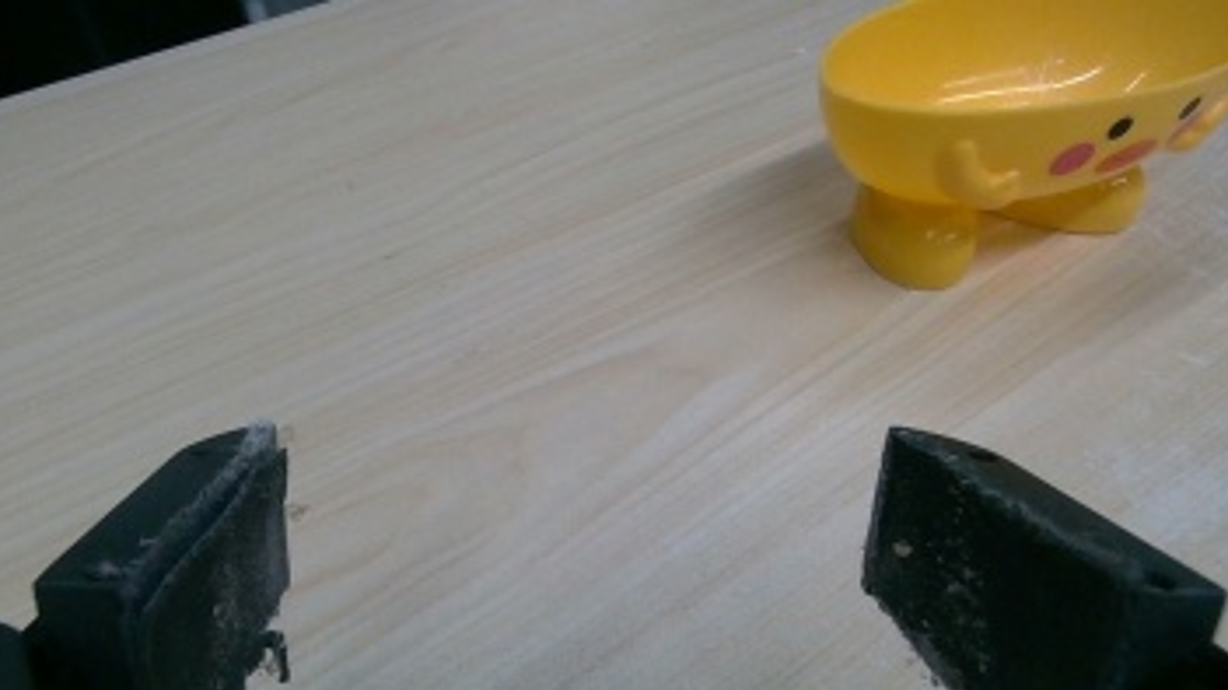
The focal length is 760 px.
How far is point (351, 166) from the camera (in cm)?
30.5
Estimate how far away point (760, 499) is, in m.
0.185
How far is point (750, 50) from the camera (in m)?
0.343
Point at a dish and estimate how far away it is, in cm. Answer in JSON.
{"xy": [1040, 120], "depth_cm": 18.3}
